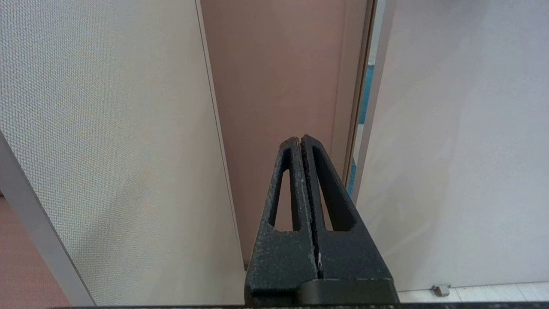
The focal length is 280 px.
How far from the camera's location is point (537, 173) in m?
0.599

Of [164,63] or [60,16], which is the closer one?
[60,16]

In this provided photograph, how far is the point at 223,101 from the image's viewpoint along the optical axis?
625mm

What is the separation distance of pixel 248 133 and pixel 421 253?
57.3cm

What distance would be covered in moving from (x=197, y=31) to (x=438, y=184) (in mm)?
583

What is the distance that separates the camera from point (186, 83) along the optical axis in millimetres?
416

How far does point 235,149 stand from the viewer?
0.697 m

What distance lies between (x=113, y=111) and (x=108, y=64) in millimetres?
41

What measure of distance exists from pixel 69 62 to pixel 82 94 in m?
0.024

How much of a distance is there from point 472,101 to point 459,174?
17.3 cm

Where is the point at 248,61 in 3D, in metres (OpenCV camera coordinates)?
(-0.059, -0.199, 0.569)

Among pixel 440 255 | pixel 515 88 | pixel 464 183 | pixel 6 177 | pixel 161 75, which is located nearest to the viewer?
pixel 6 177

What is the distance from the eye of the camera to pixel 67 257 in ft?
0.638

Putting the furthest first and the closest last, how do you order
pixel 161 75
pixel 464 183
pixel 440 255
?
pixel 440 255, pixel 464 183, pixel 161 75

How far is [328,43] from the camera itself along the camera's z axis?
543 mm

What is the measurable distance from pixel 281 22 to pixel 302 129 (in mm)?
234

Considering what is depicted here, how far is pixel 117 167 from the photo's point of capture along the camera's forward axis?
9.86 inches

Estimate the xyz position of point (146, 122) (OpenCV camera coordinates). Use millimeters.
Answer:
(-143, -39, 299)

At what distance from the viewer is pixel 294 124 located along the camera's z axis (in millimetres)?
650

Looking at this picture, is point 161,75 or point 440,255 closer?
point 161,75

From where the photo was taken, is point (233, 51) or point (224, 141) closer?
point (233, 51)

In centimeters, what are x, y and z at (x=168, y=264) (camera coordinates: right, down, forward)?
(-13.5, 13.2, 34.2)

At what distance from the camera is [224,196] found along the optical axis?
62.6cm
